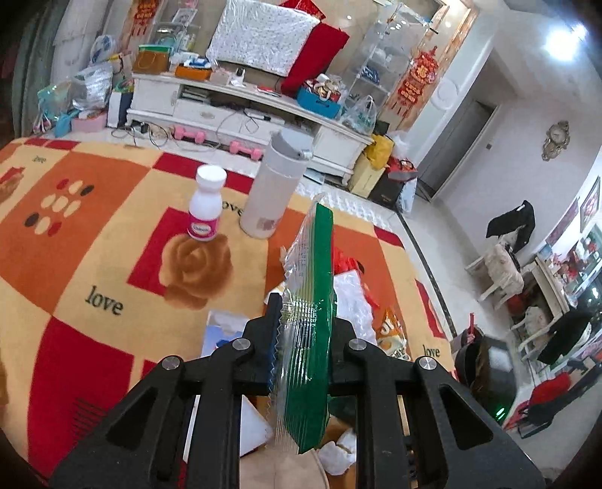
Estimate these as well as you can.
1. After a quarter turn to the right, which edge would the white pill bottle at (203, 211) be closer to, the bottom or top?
top
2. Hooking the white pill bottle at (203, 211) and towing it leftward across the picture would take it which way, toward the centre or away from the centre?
away from the centre
